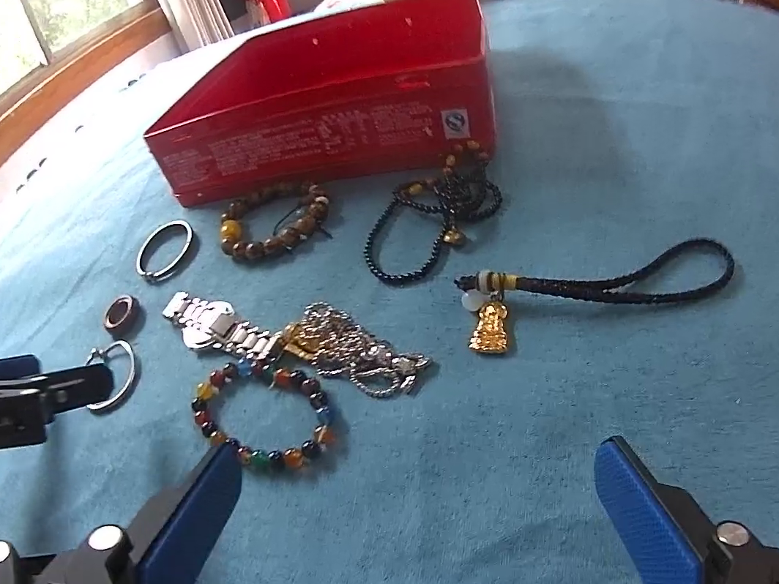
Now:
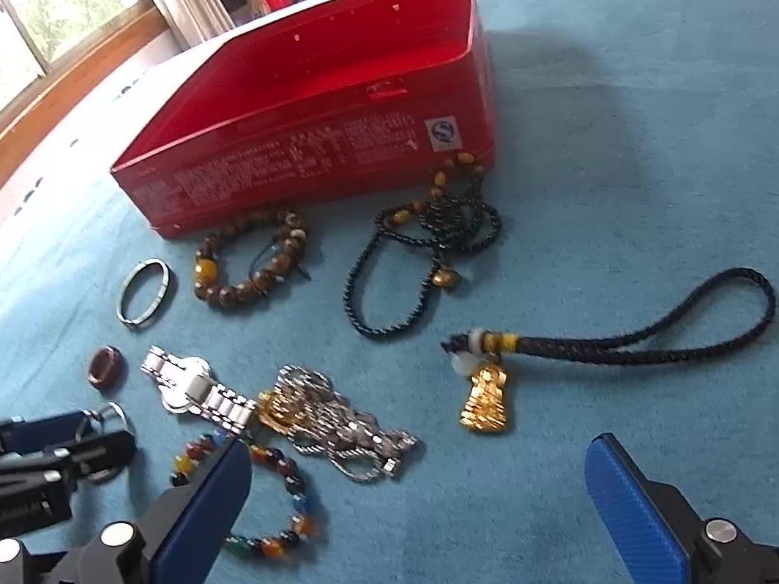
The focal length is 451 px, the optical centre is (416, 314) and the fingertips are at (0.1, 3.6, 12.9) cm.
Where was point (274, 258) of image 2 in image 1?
[300, 219]
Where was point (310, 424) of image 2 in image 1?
[333, 349]
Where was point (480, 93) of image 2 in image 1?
[489, 92]
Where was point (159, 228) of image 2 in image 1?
[181, 196]
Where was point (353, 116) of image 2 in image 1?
[379, 102]
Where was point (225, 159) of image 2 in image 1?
[259, 133]
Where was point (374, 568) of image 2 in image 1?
[392, 471]
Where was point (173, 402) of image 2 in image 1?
[195, 339]
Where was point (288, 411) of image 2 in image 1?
[313, 338]
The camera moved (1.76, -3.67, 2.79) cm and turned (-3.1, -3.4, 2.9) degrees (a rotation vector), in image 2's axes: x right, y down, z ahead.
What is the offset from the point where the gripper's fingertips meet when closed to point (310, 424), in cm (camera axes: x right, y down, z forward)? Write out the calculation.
Same point in image 1: (333, 349)
Lens distortion: small
Corrected for the turn = (333, 349) rotated by (3.1, 3.4, -2.9) degrees = (362, 328)
Disparity in y = 328 - 424 = -96 px
Pixels from centre = 328 - 314 = 14 px
Depth = (focal length * move down - pixels from centre * move ahead) / disparity = (451 * (-3.67) - 14 * 2.79) / (-96) = (-1655.17 - 39.06) / (-96) = -1694.23 / (-96) = 17.6 cm
Right of the camera ≈ -4.4 cm
Down from the camera ≈ 4.5 cm
From the fingertips = (right, down, depth) - fingertips = (-4.4, 4.5, 17.6) - (0.1, 3.6, 12.9) = (-4.5, 0.9, 4.7) cm
Between the fingers? no
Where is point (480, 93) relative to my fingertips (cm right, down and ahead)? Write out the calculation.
Same point in image 1: (489, 92)
Lens distortion: too large to triangulate
Estimated depth ≈ 19.7 cm
Right of the camera ≈ 3.1 cm
Down from the camera ≈ -10.7 cm
From the fingertips = (right, down, depth) - fingertips = (3.1, -10.7, 19.7) - (0.1, 3.6, 12.9) = (3.0, -14.3, 6.8) cm
Between the fingers? no
